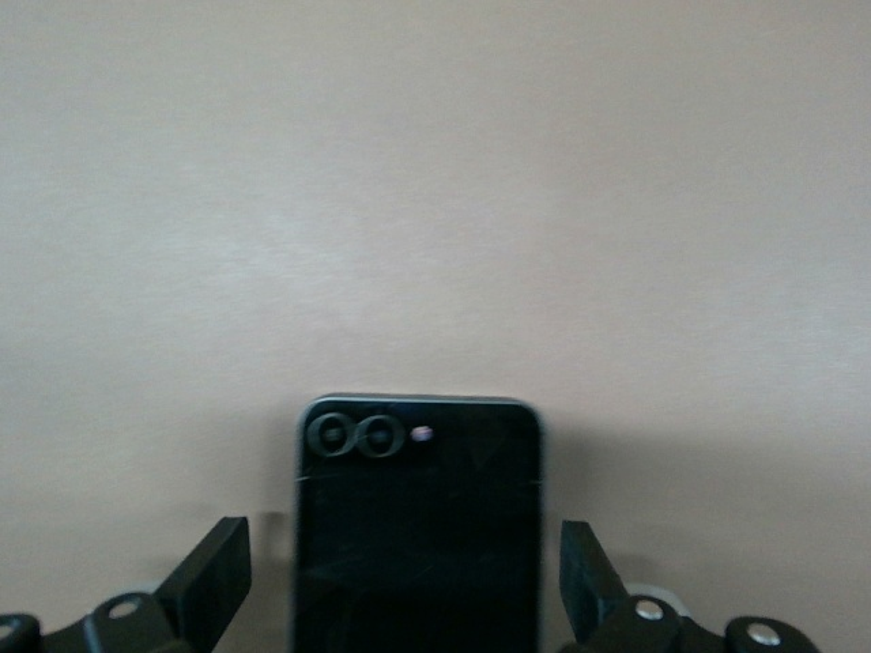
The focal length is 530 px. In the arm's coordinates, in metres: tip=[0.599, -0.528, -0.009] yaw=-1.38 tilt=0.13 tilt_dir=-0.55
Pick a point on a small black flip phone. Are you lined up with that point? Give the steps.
Small black flip phone: pixel (415, 532)
Going straight down, the gripper lands at: (406, 531)
Offset right in the image ~ 0.002 m
Offset up in the image ~ 0.006 m
Image right, in the arm's axes = (cos(yaw), sin(yaw)) = (cos(-1.38), sin(-1.38)) = (0.190, -0.982)
Image up, in the arm's axes = (-sin(yaw), cos(yaw)) = (0.982, 0.190)
Move = offset right * image right + offset up * image up = 0.002 * (0.190, -0.982) + 0.006 * (0.982, 0.190) = (0.006, -0.001) m
Target = tip + move = (0.599, -0.528) + (0.006, -0.001) = (0.605, -0.529) m
Distance to move = sqrt(0.006**2 + (-0.001)**2) = 0.006 m
Lined up (within 0.02 m)? 0.006 < 0.02, so yes
